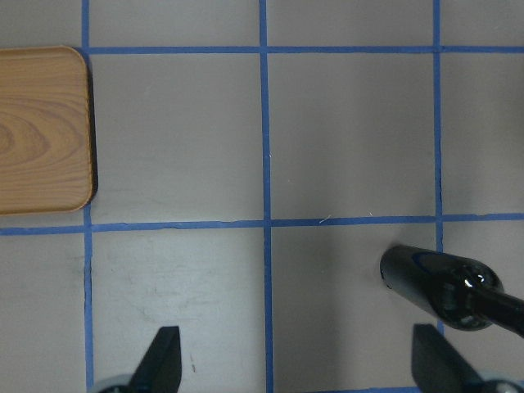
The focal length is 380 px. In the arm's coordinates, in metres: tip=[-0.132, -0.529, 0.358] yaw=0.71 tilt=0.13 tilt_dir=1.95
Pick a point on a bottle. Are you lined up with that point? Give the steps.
Bottle: pixel (452, 286)
Going straight down, the gripper lands at: (262, 243)
Error right in the picture ~ 0.176 m
Error up in the picture ~ -0.026 m
Picture right, in the arm's axes = (cos(yaw), sin(yaw)) = (cos(0.71), sin(0.71)) = (0.758, 0.652)
Picture up, in the arm's axes = (-sin(yaw), cos(yaw)) = (-0.652, 0.758)
Move = error right * picture right + error up * picture up = 0.176 * (0.758, 0.652) + (-0.026) * (-0.652, 0.758) = (0.150, 0.095) m
Target = tip + move = (-0.132, -0.529) + (0.150, 0.095) = (0.018, -0.434) m
Length of the move = sqrt(0.150**2 + 0.095**2) = 0.178 m
Lined up (within 0.02 m)? 0.178 >= 0.02, so no
